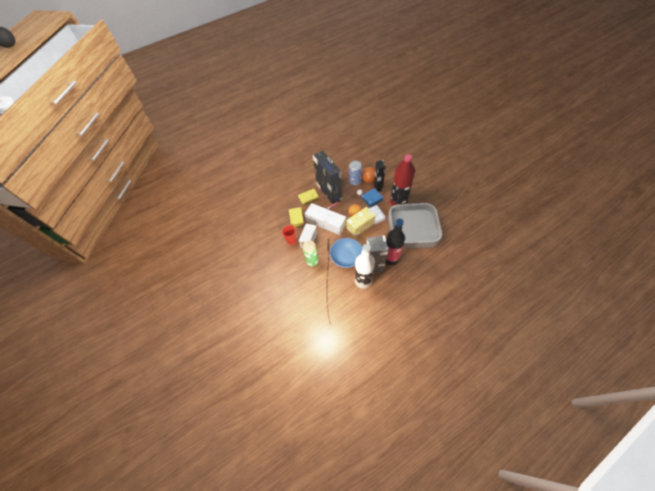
(1) How far is the point at (313, 227) from the cup seen at (288, 232)?
Solution: 0.4 feet
(2) What's the distance from my viewpoint to the point at (633, 439)?
Solution: 2.4 feet
(3) Tell me the depth offset from the bottle seen at (364, 268) to the point at (191, 173).
Solution: 1.9 feet
